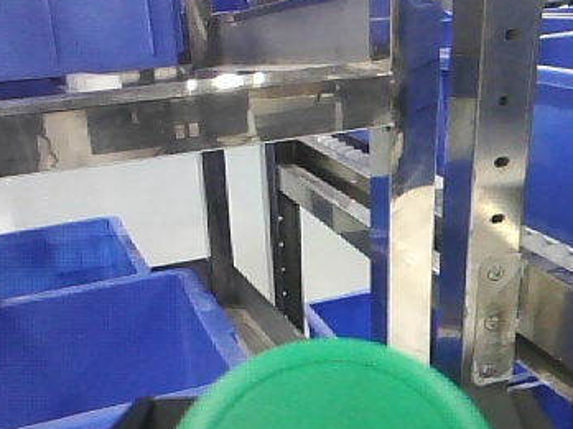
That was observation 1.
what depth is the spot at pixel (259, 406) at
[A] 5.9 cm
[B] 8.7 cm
[B] 8.7 cm
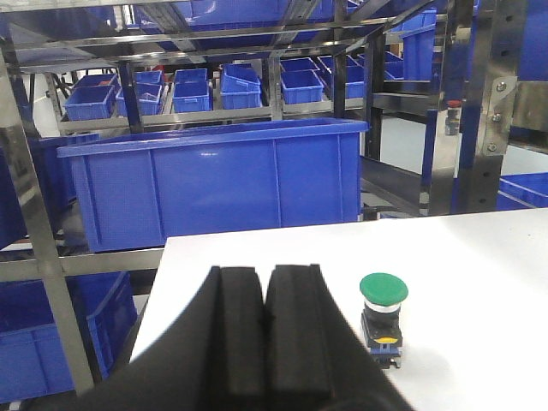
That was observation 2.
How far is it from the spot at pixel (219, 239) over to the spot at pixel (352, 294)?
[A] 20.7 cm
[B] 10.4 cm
[A] 20.7 cm
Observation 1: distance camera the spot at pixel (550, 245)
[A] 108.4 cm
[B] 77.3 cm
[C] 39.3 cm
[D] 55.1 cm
[B] 77.3 cm
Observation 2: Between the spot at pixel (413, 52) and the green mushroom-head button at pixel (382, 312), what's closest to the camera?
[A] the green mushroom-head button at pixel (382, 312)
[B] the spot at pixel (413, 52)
[A] the green mushroom-head button at pixel (382, 312)
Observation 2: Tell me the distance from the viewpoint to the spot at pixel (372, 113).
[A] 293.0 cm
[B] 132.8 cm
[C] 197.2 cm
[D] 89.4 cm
[B] 132.8 cm
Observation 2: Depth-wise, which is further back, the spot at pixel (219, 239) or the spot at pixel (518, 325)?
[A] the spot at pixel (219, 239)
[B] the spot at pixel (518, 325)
[A] the spot at pixel (219, 239)
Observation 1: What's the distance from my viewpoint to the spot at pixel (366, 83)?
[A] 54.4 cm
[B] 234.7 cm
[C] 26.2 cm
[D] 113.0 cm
[A] 54.4 cm
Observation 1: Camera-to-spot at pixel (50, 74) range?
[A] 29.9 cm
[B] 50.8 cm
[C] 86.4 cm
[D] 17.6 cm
[C] 86.4 cm
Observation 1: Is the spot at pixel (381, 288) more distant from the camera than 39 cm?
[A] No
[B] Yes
[B] Yes
